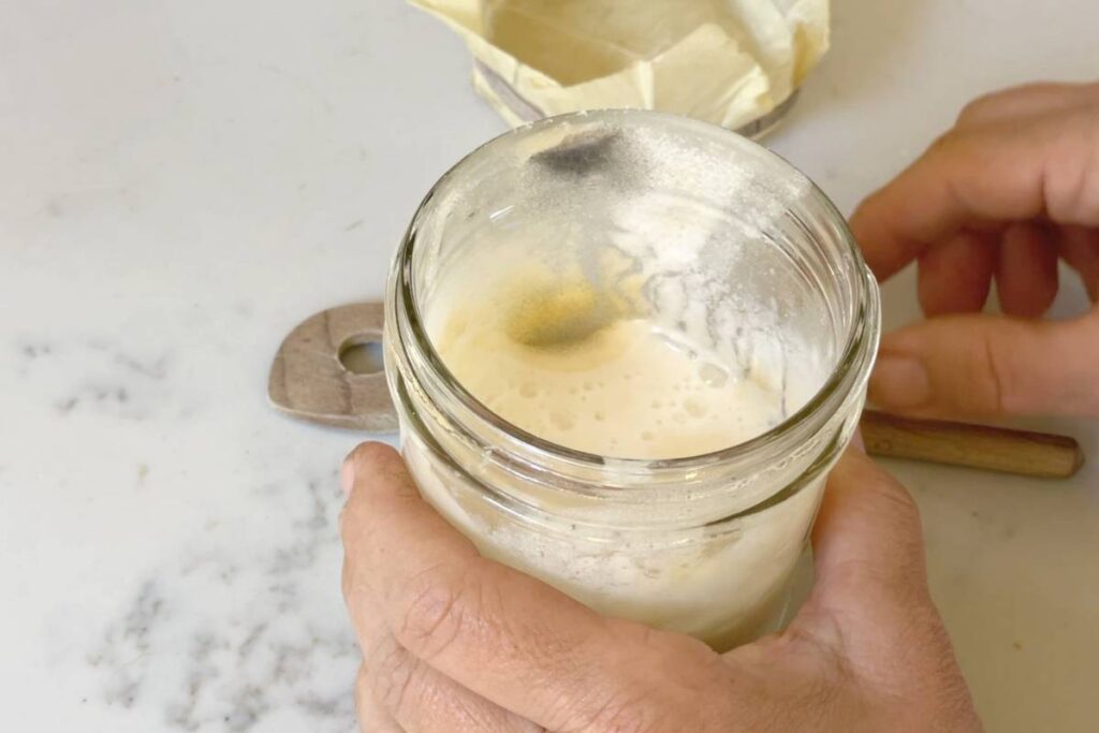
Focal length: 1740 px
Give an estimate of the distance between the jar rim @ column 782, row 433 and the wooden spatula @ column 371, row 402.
~6.0 inches

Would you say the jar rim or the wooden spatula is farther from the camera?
the wooden spatula

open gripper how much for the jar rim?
~3.4 inches

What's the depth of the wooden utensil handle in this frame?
~16.7 inches

